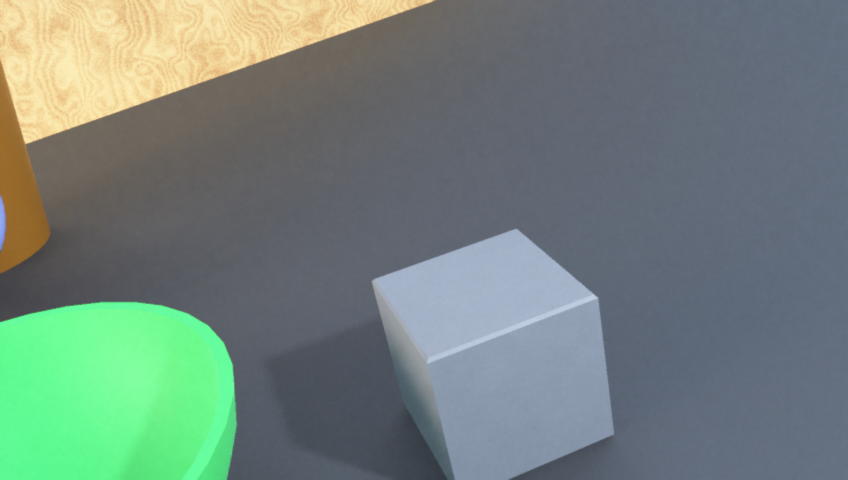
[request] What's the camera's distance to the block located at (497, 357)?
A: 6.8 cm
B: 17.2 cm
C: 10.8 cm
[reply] B
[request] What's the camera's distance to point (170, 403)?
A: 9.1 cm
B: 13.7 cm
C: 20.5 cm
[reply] C
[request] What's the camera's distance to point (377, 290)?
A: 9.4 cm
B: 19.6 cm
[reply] B
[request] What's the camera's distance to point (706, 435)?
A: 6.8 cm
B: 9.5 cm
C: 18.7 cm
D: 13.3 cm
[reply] C
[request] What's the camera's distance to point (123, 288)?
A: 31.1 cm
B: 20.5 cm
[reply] A
